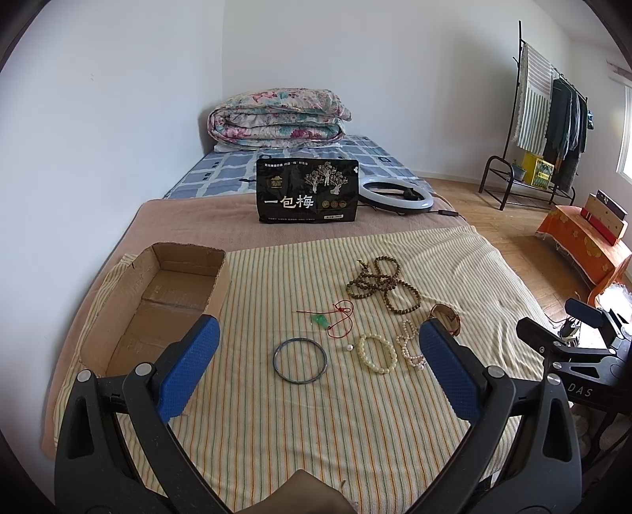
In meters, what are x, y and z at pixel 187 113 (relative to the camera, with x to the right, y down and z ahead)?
(-0.583, -0.608, 0.853)

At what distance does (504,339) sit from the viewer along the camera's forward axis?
12.04 inches

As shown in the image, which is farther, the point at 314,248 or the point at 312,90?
the point at 312,90

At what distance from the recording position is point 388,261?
0.464 metres

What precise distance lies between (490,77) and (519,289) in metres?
2.122

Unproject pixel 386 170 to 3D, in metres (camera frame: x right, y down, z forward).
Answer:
(0.301, -0.347, 0.998)

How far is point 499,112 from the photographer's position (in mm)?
1502

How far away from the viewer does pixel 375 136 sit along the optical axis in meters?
1.661

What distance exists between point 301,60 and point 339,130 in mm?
679

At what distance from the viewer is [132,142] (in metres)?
0.508

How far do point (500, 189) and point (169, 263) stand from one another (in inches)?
104.05

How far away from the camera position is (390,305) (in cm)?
37.2

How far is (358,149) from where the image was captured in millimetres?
1275

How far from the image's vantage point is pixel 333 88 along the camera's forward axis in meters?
1.420

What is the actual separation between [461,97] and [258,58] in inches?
62.94

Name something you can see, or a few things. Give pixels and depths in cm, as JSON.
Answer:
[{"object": "striped cloth", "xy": [316, 426], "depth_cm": 22.8}]

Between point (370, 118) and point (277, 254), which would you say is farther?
point (370, 118)

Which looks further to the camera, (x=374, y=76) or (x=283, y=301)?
(x=374, y=76)
